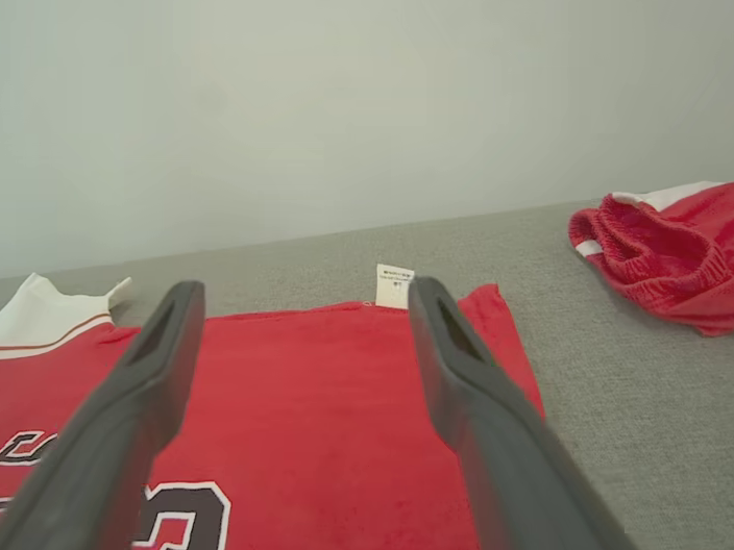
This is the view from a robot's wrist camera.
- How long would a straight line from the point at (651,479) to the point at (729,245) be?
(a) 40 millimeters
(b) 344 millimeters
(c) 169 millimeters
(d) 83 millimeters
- (c)
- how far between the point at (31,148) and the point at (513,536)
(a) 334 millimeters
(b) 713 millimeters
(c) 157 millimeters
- (b)
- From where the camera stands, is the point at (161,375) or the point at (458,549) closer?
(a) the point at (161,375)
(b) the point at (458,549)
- (a)
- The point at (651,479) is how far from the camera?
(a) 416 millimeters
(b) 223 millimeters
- (b)
